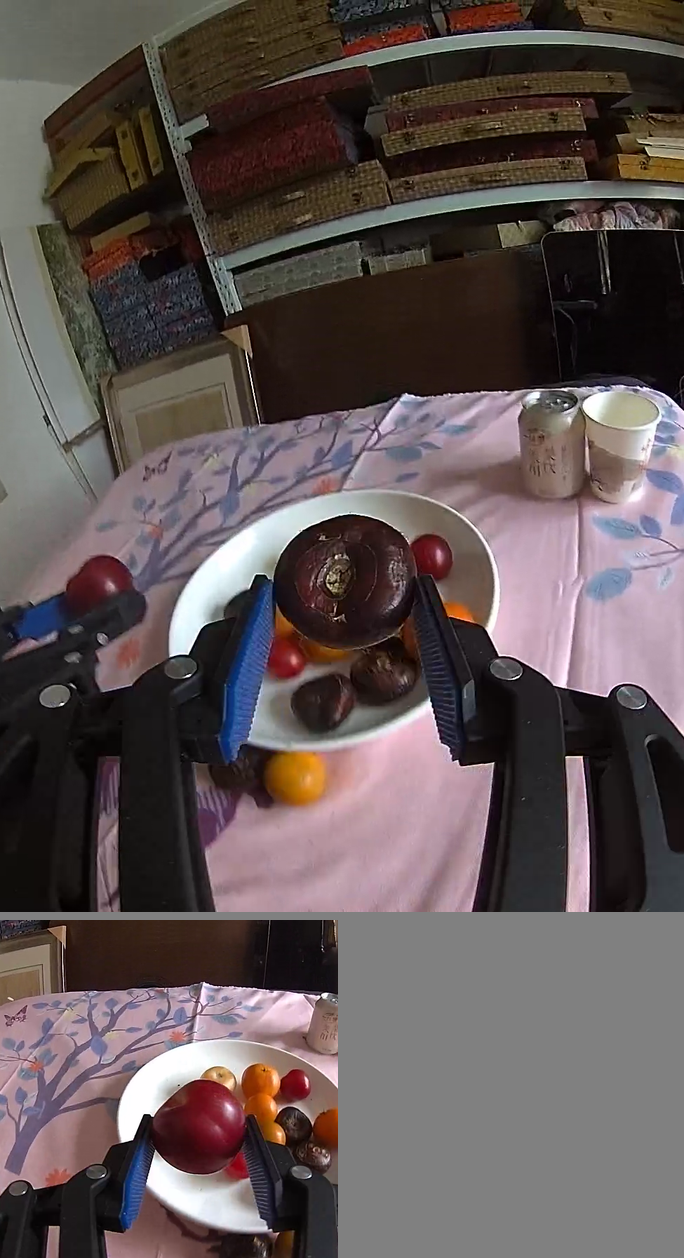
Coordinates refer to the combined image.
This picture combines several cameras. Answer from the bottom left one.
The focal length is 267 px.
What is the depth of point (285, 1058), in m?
0.35
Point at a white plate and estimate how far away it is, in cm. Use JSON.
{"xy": [158, 1084], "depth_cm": 31.1}
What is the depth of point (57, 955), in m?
0.94
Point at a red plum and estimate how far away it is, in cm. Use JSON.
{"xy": [199, 1133], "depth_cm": 9.8}
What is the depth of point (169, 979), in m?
1.10
